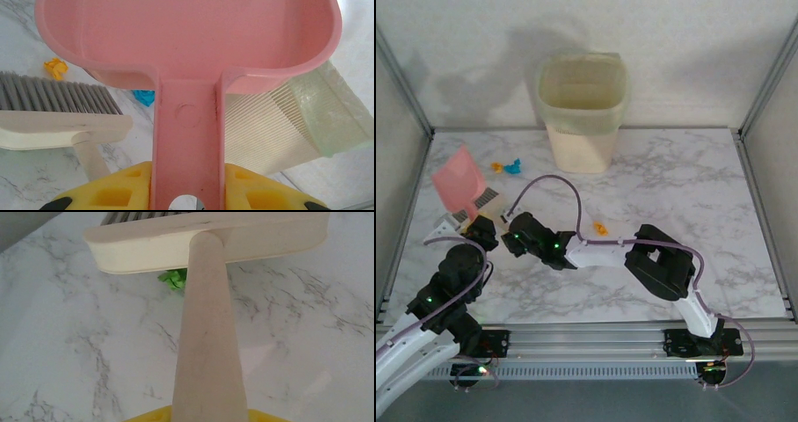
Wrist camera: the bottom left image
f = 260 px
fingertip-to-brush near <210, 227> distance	10.6 cm.
